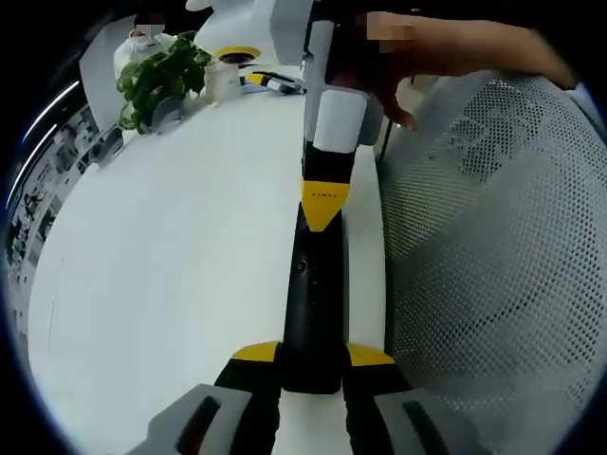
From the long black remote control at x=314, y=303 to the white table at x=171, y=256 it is 14.4 centimeters.
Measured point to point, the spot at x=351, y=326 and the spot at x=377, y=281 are 4.0 centimeters apart.
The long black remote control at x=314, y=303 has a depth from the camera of 12.4 centimeters.
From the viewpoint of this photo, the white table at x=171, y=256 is 15.7 centimeters away.
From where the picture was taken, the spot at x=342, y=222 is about 17.4 centimeters away.
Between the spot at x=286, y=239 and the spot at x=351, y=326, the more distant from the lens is the spot at x=286, y=239.
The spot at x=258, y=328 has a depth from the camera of 12.7 centimeters.
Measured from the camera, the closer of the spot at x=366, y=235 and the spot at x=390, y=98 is the spot at x=390, y=98.
